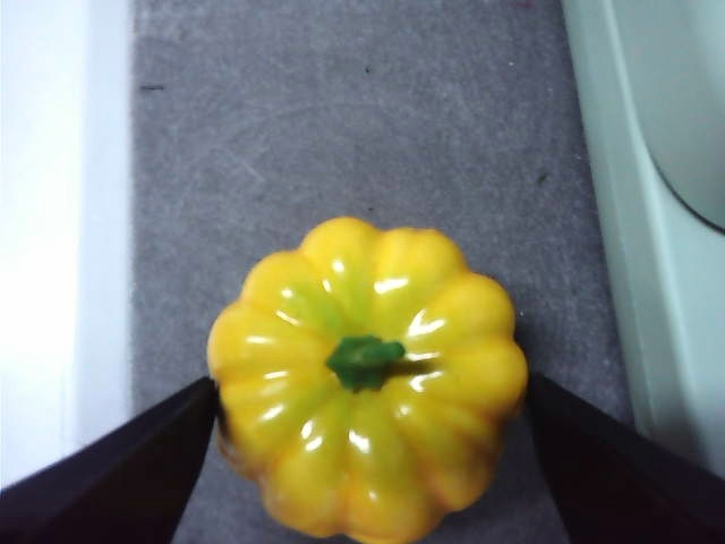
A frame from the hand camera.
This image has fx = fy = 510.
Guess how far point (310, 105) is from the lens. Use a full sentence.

The camera is separated from point (310, 105) by 7.1 in.

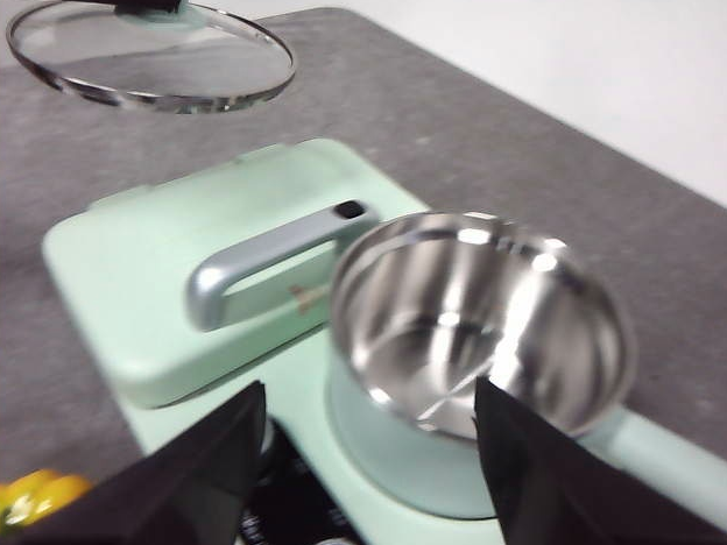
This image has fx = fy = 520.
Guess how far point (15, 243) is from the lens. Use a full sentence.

The camera is separated from point (15, 243) by 19.0 in.

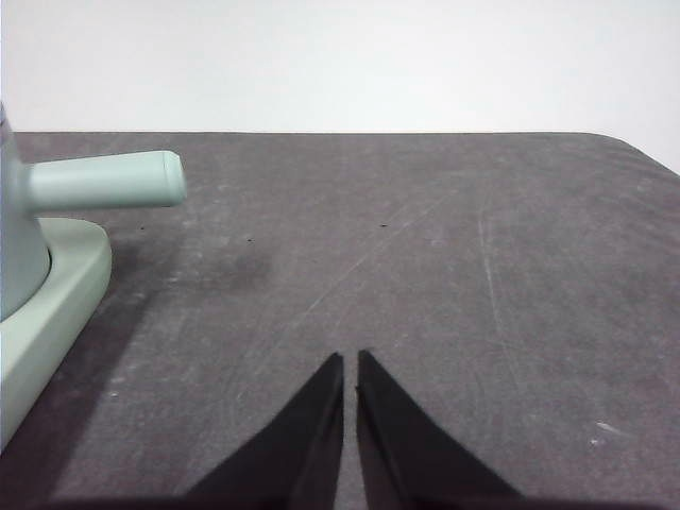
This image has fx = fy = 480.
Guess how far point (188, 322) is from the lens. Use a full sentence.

The camera is separated from point (188, 322) by 13.2 in.

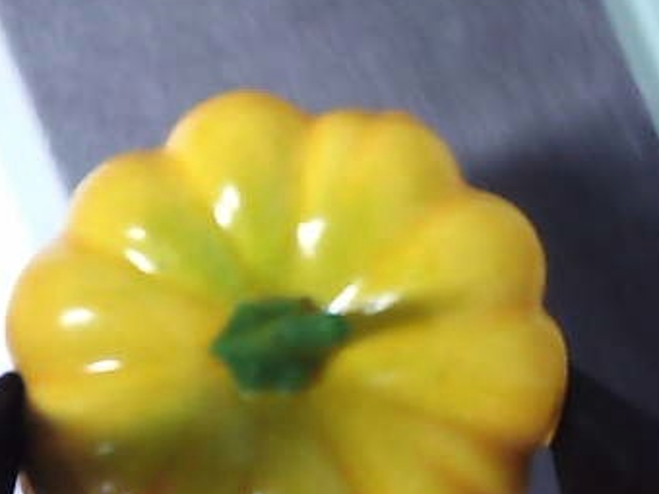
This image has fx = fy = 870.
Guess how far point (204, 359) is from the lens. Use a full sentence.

The camera is separated from point (204, 359) by 4.1 in.

